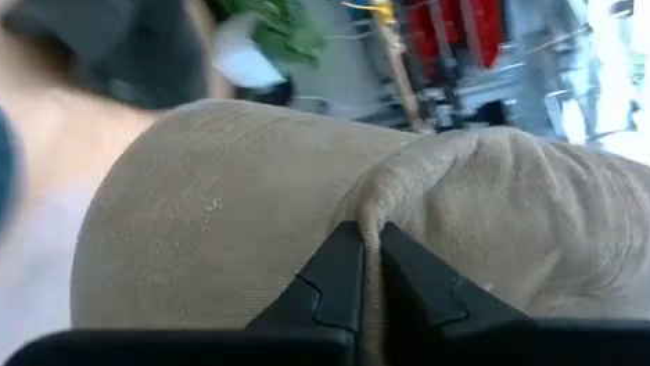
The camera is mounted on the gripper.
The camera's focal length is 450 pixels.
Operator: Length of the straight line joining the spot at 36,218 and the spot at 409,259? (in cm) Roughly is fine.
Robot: Roughly 29 centimeters in a straight line.
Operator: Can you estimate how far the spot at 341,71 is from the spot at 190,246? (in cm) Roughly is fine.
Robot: 368 centimeters
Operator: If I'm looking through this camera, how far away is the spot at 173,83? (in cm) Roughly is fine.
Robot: The spot at 173,83 sits about 40 centimeters away.
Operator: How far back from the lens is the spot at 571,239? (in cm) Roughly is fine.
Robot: Around 13 centimeters.
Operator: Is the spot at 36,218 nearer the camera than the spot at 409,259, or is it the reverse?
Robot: The nearer one is the spot at 409,259.
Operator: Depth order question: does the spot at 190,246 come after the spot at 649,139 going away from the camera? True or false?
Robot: False.
